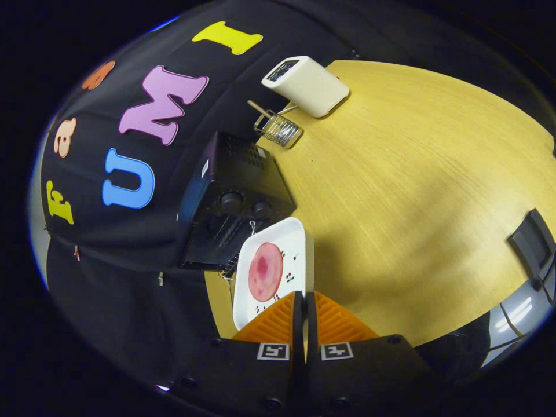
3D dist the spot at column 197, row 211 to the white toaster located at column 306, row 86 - 351 millimetres.
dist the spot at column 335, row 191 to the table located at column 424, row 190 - 161 millimetres.
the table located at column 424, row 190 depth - 203 millimetres.
